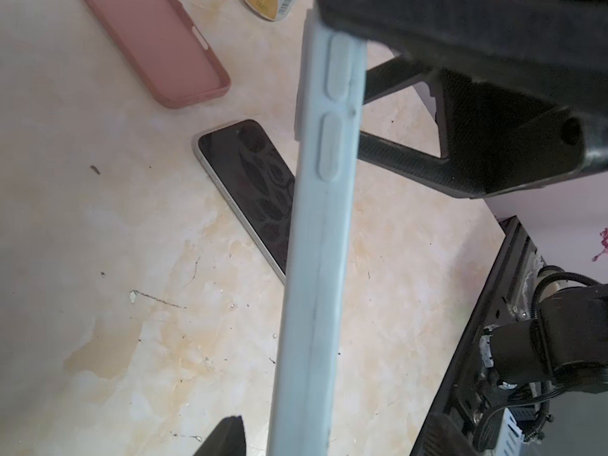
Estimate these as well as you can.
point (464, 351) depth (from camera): 395 mm.
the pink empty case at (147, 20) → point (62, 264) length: 213 mm.
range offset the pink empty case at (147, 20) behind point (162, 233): 63 mm.
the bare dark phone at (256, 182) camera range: 306 mm.
